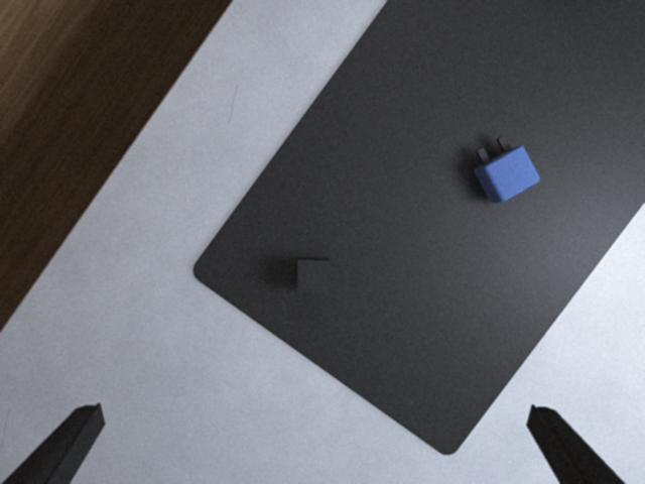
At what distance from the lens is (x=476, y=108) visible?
390mm

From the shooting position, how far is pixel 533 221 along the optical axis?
1.306ft

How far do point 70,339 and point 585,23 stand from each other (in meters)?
0.56

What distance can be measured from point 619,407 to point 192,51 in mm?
913

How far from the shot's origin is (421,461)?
1.340ft

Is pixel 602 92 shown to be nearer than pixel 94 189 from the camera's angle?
Yes

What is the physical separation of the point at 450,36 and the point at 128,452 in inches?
19.44

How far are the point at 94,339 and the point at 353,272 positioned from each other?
250 mm

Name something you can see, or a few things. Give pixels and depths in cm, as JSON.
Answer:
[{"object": "plug", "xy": [506, 171], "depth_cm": 37.0}]

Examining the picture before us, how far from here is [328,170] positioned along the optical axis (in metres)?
0.39

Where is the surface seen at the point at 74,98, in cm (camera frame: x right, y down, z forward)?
(-37.6, -21.7, 63.1)

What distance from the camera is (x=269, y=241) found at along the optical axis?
389 millimetres

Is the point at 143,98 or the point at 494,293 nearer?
the point at 494,293

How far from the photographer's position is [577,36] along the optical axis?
1.280ft

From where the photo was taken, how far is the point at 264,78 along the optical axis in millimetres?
382

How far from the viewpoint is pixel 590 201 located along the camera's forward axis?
399mm

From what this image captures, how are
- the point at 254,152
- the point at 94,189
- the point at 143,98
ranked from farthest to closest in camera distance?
the point at 94,189, the point at 143,98, the point at 254,152

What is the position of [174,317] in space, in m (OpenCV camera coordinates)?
(-0.139, 0.070, 0.391)
